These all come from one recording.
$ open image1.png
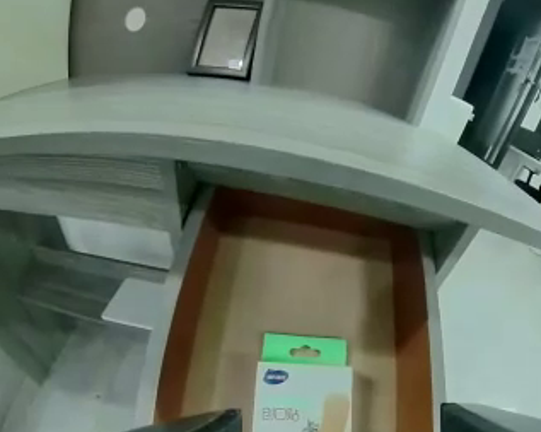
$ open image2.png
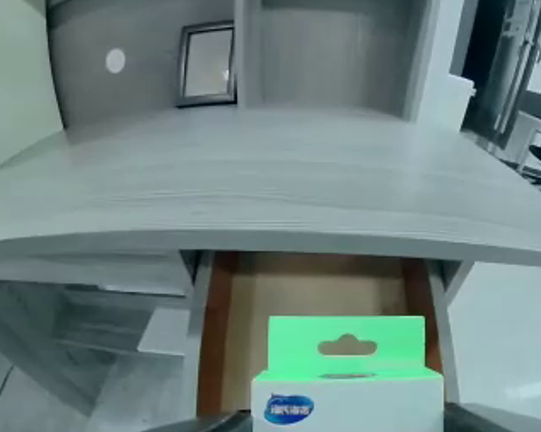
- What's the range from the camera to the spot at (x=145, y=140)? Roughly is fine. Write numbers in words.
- twenty-nine centimetres
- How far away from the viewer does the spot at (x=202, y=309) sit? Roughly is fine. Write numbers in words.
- eighteen centimetres
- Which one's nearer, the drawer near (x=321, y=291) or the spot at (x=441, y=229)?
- the spot at (x=441, y=229)
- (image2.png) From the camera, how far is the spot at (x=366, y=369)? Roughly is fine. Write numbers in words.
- eight centimetres
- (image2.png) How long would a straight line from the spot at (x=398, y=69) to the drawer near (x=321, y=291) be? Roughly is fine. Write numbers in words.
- forty-two centimetres
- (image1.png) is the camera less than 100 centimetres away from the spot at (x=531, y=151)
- no
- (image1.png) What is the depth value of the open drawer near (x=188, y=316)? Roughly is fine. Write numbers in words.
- eighteen centimetres
